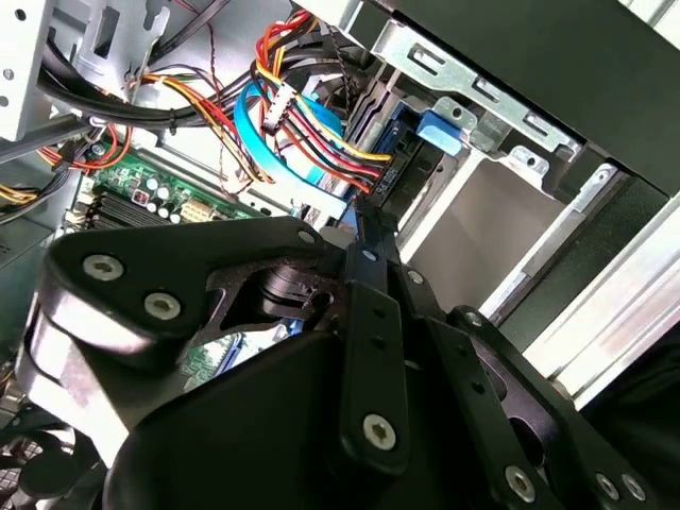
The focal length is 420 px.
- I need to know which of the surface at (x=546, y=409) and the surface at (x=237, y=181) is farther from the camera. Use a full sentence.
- Of the surface at (x=546, y=409) and the surface at (x=237, y=181), the one sitting further away is the surface at (x=237, y=181).
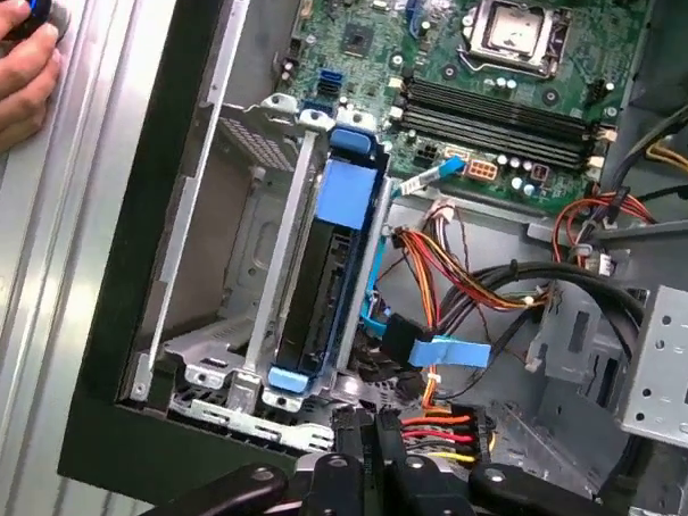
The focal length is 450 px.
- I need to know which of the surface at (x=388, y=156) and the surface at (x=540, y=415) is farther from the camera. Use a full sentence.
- Of the surface at (x=388, y=156) and the surface at (x=540, y=415), the one sitting further away is the surface at (x=540, y=415).
